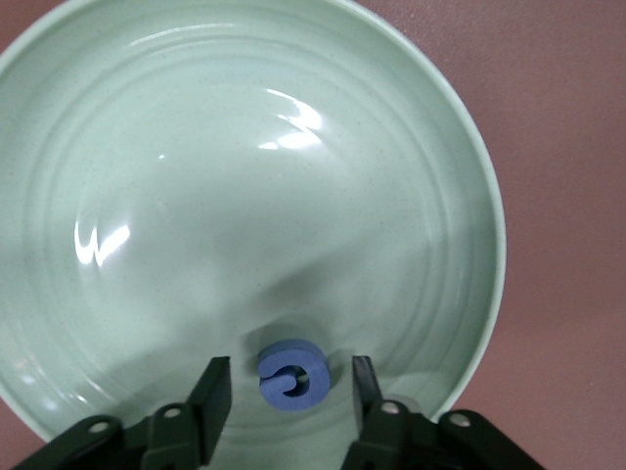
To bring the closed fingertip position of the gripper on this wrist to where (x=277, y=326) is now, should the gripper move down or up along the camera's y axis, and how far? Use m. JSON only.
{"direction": "up", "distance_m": 0.022}

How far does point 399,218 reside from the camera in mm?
147

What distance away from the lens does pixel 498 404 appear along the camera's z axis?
0.572 ft

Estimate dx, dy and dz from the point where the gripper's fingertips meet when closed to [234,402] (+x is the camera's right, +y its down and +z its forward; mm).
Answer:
(-25, 14, 3)

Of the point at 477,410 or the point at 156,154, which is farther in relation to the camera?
the point at 477,410

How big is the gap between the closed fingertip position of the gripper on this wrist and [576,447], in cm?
14.3

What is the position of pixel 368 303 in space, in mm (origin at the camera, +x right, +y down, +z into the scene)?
(22, 27, 157)

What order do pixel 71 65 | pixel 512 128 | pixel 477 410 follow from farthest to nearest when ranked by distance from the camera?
pixel 477 410 → pixel 512 128 → pixel 71 65

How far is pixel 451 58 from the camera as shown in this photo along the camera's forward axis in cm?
14.1

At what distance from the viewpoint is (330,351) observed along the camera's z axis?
0.162 metres

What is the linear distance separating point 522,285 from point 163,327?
15.4 centimetres

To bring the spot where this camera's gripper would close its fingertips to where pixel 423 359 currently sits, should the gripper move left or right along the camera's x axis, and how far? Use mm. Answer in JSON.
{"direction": "right", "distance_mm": 53}

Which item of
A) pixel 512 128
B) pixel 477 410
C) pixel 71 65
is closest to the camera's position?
pixel 71 65

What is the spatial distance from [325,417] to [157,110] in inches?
5.64

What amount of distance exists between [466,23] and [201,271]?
0.458ft

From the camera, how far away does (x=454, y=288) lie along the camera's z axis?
148 millimetres

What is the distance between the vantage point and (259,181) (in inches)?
5.78

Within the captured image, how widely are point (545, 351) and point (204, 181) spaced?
0.165 metres

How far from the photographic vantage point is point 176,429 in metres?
0.105

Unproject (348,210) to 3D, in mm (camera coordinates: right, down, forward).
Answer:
(13, -10, 149)

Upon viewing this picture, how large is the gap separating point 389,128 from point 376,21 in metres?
0.035

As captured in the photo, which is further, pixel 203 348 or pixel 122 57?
pixel 203 348

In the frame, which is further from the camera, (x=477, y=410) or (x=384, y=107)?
(x=477, y=410)

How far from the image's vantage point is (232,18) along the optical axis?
0.409 feet

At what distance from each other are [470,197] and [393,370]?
0.076m

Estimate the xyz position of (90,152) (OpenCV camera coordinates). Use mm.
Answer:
(-85, -32, 143)

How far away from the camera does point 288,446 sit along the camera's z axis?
6.52 inches
